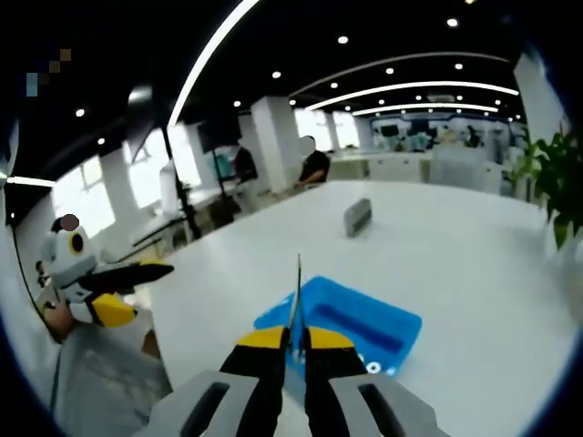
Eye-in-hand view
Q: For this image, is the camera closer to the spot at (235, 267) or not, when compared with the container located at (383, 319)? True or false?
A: False.
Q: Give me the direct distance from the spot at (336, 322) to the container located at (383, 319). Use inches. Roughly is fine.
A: 3 in.
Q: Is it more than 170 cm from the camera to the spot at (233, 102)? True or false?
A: True.
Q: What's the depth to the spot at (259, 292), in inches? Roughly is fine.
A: 14 in.
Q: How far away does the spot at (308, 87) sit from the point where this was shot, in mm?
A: 3266 mm.
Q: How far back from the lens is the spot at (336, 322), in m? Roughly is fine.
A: 0.25 m.
